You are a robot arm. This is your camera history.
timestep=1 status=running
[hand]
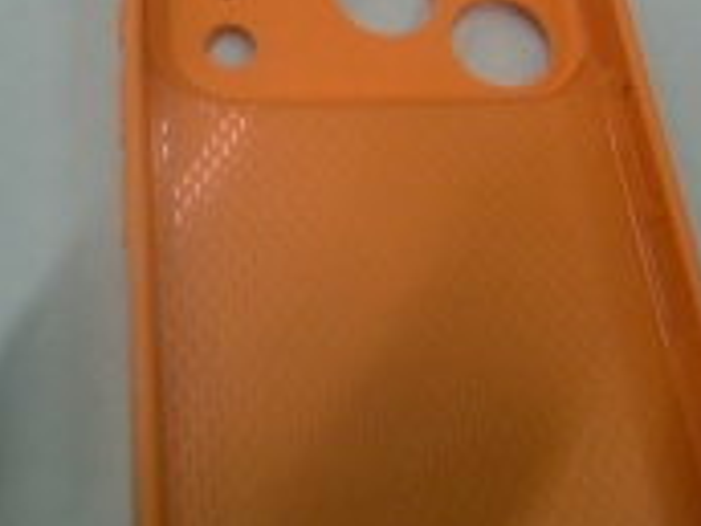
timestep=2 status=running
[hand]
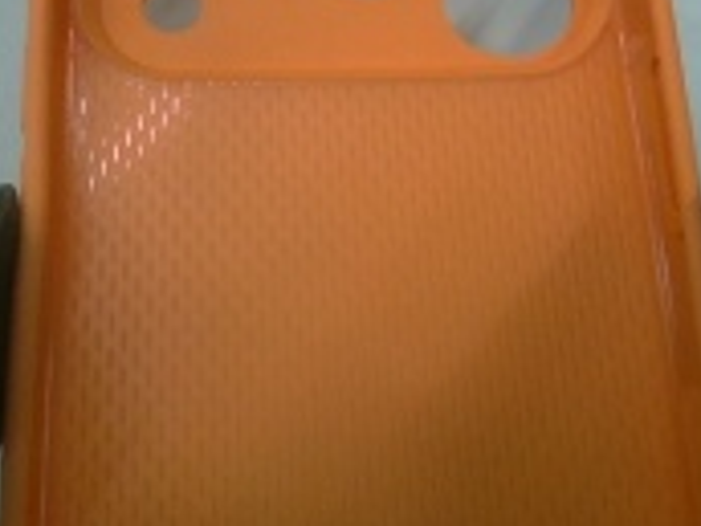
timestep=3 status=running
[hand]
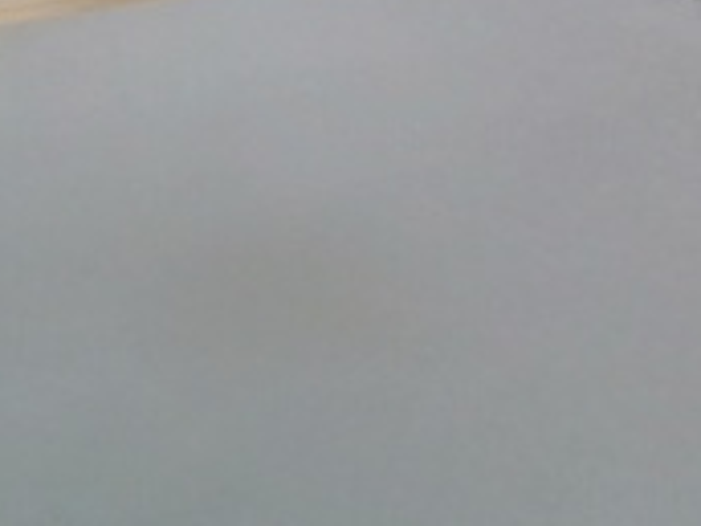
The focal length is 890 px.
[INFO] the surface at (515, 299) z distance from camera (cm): 25.9
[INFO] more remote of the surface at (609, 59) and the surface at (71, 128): surface at (609, 59)
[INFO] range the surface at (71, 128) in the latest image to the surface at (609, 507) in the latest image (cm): 22.8
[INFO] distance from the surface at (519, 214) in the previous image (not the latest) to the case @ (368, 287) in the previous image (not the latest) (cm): 1.8
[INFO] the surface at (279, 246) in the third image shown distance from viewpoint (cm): 27.3
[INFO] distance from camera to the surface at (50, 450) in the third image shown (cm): 20.5
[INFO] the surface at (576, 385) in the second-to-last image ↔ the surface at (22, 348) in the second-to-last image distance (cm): 5.4
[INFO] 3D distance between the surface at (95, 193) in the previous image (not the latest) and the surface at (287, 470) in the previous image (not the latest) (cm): 3.4
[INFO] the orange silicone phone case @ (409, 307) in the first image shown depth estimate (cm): 12.4
